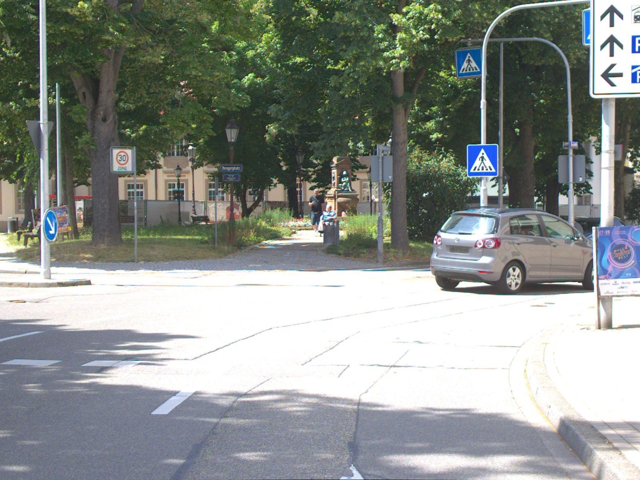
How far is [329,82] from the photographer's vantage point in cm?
4297

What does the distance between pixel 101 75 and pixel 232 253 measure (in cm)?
615

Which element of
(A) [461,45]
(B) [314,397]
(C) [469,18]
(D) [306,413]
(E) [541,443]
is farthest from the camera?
(A) [461,45]

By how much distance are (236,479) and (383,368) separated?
19.0ft

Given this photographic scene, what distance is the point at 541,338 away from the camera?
1737 cm

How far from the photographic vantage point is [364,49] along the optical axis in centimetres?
3752

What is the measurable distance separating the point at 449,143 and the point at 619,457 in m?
43.5

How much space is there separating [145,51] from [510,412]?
32.5 meters

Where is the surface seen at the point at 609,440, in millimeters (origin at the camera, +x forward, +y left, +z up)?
(8893, -1883, -1296)

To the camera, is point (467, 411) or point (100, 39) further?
point (100, 39)

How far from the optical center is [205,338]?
54.2 feet

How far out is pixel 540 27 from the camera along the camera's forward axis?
40054 mm

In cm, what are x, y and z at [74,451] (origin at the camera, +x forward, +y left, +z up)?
(884, 158, -135)

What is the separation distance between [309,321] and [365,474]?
11.2 m

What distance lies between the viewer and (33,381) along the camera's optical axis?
1234 centimetres

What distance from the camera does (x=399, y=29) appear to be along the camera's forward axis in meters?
41.2

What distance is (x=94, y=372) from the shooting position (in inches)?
516

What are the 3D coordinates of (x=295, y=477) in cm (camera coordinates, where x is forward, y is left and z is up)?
(799, 14, -138)

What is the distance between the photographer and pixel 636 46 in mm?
16588

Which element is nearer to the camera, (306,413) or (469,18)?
(306,413)

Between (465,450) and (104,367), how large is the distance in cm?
541

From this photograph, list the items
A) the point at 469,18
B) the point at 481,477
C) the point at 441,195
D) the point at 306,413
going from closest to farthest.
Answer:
1. the point at 481,477
2. the point at 306,413
3. the point at 469,18
4. the point at 441,195
